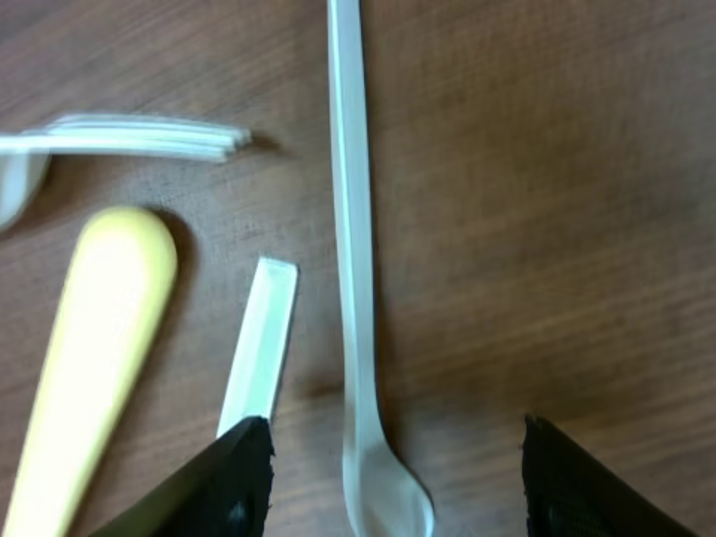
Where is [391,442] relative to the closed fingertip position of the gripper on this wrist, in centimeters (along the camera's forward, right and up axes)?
(1.5, 0.0, -0.5)

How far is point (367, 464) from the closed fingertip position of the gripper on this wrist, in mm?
19

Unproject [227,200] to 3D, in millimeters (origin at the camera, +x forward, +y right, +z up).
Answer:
(108, -28, 15)

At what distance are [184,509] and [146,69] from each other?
8.9 centimetres

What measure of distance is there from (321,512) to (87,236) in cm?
8.2

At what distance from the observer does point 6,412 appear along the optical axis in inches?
4.95

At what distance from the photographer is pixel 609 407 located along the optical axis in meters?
0.100

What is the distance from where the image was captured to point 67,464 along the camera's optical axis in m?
0.120

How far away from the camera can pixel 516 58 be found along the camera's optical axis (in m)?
0.094

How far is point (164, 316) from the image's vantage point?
11.5 cm

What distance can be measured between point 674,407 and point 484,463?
0.140ft

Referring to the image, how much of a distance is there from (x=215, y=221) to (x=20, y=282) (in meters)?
0.051

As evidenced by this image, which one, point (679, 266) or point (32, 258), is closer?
point (679, 266)

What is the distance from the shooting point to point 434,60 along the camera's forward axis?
97mm

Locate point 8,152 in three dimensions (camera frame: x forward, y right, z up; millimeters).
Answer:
(105, -72, 24)

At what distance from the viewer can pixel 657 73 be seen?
9.0cm

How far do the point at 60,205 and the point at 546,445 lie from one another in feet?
0.375

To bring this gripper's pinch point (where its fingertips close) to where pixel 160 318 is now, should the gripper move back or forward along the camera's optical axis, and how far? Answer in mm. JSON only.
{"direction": "forward", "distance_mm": 19}

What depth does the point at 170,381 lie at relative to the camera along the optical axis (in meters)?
0.117

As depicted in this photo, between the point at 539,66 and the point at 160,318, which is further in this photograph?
the point at 160,318

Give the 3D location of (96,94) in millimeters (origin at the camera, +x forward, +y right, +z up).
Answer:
(110, -57, 38)

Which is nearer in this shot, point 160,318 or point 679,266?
point 679,266

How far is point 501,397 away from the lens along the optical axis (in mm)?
104

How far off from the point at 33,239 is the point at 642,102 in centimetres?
13.6

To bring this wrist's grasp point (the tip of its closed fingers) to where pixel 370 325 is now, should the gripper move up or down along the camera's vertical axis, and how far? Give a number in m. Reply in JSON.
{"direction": "up", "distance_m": 0.022}
